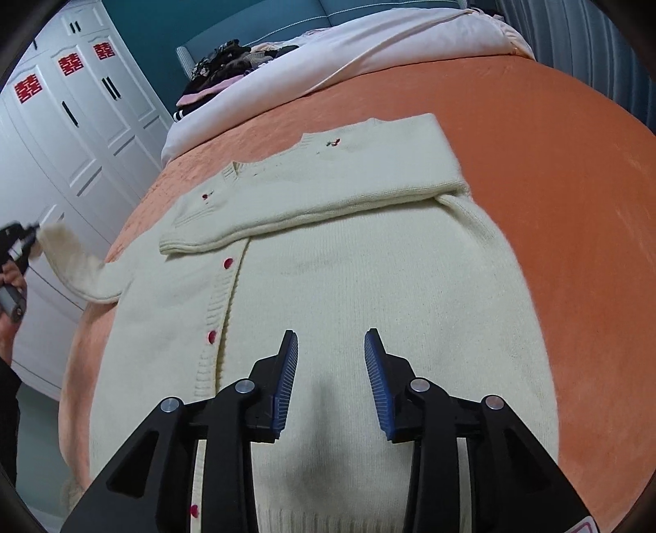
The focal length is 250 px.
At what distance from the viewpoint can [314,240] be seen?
0.238 metres

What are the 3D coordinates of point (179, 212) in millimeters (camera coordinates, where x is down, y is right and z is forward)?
(-120, -279, 401)

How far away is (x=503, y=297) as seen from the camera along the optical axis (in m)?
0.142

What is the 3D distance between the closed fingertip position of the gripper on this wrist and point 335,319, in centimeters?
5.3

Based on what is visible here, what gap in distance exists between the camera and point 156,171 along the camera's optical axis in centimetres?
139.2

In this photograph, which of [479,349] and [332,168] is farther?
[332,168]

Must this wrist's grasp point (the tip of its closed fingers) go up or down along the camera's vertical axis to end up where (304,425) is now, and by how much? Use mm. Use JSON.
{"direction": "down", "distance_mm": 59}

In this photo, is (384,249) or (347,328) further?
(384,249)

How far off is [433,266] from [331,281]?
8.0 cm

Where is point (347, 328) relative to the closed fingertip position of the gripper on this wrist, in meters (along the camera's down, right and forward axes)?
(-0.001, 0.011, 0.045)

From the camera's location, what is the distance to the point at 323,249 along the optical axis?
226 millimetres

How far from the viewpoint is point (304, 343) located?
0.585ft

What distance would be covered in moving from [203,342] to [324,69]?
855 millimetres

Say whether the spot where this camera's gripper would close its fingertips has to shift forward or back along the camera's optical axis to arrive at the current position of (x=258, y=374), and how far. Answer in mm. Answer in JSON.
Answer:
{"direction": "back", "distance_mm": 41}

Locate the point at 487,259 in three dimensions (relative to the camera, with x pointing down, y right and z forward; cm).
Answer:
(-1.3, 11.5, 16.2)

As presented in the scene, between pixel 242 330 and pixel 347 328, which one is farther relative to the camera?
pixel 242 330

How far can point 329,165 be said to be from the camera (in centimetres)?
30.8

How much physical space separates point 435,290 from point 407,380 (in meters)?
0.099

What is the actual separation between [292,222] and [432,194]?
0.141 m

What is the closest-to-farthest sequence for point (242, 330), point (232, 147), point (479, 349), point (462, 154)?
point (479, 349) < point (242, 330) < point (462, 154) < point (232, 147)

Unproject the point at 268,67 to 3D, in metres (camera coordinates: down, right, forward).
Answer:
(-0.711, -0.211, 0.628)

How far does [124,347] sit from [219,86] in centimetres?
95.8

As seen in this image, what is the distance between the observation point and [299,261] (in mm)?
227

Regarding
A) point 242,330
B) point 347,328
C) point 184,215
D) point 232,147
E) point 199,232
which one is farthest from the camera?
point 232,147

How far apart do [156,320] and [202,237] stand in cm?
12.3

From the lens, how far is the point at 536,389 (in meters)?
0.102

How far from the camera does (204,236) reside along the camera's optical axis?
301mm
